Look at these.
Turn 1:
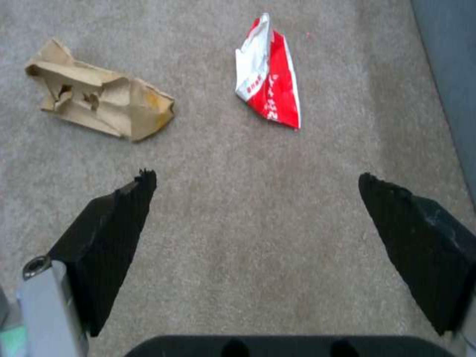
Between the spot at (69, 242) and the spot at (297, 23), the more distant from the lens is the spot at (297, 23).
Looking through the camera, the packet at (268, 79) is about 362 millimeters away.
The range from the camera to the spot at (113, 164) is 330 millimeters.
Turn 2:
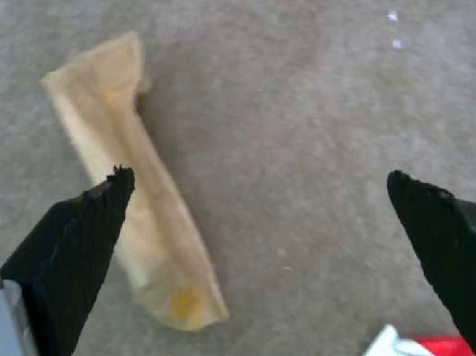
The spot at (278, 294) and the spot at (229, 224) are 61 millimeters apart.
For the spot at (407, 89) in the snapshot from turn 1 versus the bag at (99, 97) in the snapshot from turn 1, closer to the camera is the bag at (99, 97) in the snapshot from turn 1.
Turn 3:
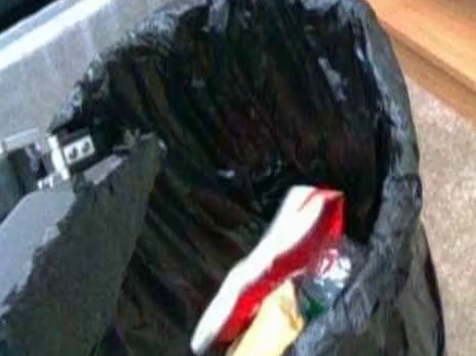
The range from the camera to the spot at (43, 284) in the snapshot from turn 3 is 85 millimeters.
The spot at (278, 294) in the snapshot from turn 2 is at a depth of 253 millimeters.
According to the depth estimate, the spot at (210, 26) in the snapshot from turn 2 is 311 millimeters from the camera.
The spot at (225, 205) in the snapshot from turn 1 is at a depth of 318 millimeters.
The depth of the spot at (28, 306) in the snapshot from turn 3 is 81 millimeters.
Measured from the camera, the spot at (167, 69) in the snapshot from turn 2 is 293 millimeters away.
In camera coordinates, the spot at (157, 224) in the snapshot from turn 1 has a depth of 302 millimeters.
